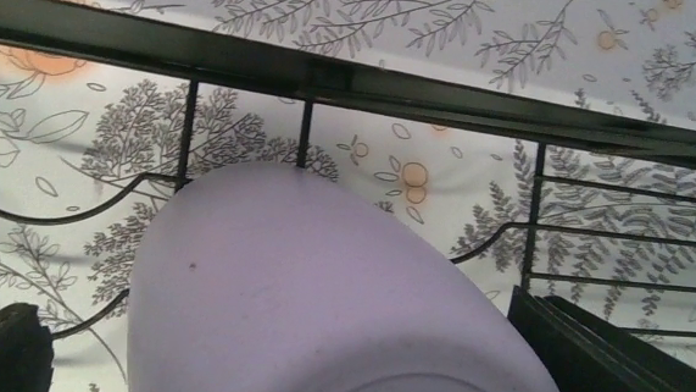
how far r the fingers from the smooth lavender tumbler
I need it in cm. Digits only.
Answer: 3.3
